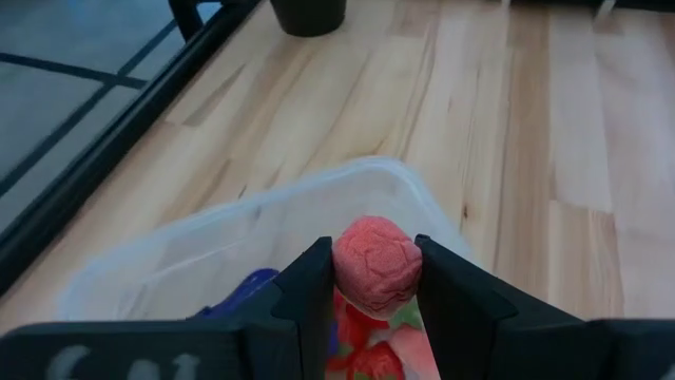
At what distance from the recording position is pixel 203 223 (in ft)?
0.88

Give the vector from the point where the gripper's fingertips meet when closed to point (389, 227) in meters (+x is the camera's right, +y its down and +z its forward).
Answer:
(0.003, -0.010, -0.014)

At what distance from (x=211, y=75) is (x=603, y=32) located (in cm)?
44.0

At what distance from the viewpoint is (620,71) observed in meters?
0.34

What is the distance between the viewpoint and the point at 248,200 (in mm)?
276

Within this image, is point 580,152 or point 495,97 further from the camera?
point 495,97

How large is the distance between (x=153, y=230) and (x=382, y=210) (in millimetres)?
180

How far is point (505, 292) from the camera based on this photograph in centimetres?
6.8

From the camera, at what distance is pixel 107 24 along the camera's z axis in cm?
216.2

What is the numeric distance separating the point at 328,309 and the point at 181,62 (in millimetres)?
373

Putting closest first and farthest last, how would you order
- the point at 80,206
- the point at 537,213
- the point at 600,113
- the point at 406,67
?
the point at 537,213, the point at 80,206, the point at 600,113, the point at 406,67

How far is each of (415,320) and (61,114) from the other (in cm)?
210.7

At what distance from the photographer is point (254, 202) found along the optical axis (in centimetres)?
27.4

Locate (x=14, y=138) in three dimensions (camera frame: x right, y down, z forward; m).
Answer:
(-1.529, -0.255, 1.583)

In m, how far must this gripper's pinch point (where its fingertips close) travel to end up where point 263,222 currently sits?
0.17

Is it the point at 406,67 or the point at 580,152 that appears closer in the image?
the point at 580,152

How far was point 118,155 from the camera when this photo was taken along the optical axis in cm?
30.9

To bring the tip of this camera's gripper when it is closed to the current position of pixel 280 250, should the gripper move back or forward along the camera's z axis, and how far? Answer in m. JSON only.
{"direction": "forward", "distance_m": 0.141}

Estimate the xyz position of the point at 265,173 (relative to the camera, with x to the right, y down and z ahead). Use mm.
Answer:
(-65, -17, 294)

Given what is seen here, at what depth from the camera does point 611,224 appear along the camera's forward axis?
0.806ft

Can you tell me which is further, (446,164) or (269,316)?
(446,164)

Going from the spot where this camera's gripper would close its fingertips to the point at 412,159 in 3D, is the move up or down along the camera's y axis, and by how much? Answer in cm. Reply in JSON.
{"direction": "up", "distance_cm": 4.8}

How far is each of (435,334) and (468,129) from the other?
258 millimetres

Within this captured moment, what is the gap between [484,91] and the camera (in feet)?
1.10

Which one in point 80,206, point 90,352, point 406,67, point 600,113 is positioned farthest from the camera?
point 406,67

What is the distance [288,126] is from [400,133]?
10.5 cm

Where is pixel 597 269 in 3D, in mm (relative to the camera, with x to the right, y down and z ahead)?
(173, 51, 228)
